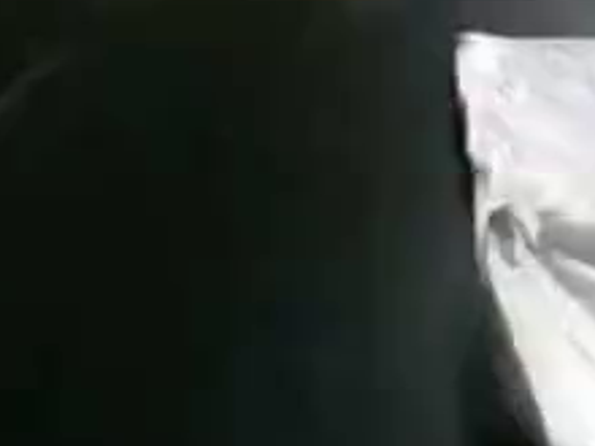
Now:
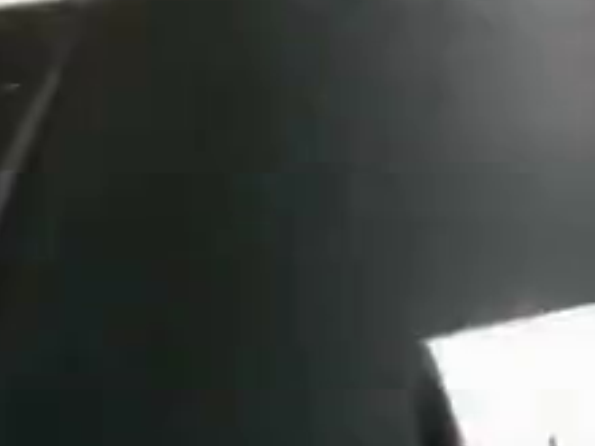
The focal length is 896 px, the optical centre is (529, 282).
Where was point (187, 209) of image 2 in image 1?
[170, 164]
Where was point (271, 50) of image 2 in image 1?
[297, 48]
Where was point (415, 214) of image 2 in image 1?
[396, 200]
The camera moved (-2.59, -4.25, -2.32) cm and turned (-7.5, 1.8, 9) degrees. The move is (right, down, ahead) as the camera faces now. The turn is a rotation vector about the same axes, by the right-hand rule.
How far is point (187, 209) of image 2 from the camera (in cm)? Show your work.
Match in image 1: (170, 164)
Lens distortion: small
With the camera's turn undone = (170, 164) rotated by (7.5, -1.8, -9) degrees = (105, 103)
Shift in y = 103 − 209 = -106 px
Pixels from centre = 103 − 282 = -179 px
Depth = (focal length × move down − pixels from centre × move ahead) ÷ shift = (896 × (-4.25) − (-179) × (-2.32)) ÷ (-106) = (-3808 − 415.28) ÷ (-106) = -4223.28 ÷ (-106) = 39.8 cm
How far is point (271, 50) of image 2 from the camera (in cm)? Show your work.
Match in image 1: (297, 48)
Lens distortion: small
With the camera's turn undone = (297, 48) rotated by (7.5, -1.8, -9) degrees = (211, -41)
Shift in y = -41 − 50 = -91 px
Pixels from centre = -41 − 282 = -323 px
Depth = (focal length × move down − pixels from centre × move ahead) ÷ shift = (896 × (-4.25) − (-323) × (-2.32)) ÷ (-91) = (-3808 − 749.36) ÷ (-91) = -4557.36 ÷ (-91) = 50.1 cm
